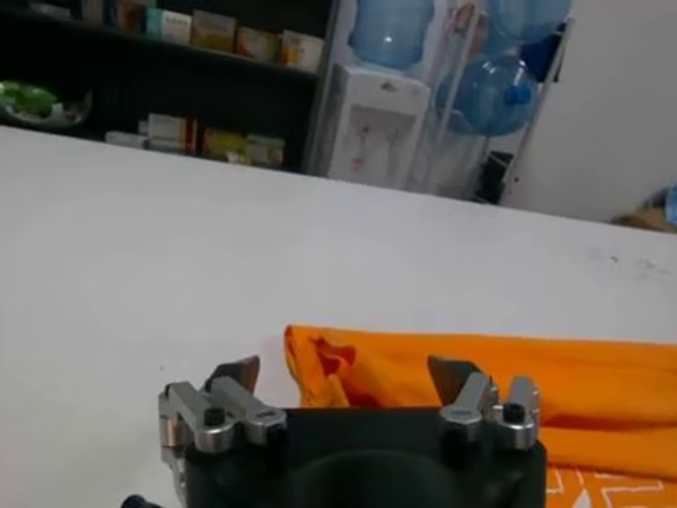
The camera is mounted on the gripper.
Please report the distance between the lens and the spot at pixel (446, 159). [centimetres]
203.6
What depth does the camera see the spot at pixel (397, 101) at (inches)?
59.9
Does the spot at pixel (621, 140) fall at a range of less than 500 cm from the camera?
yes
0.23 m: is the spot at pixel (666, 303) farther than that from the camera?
yes
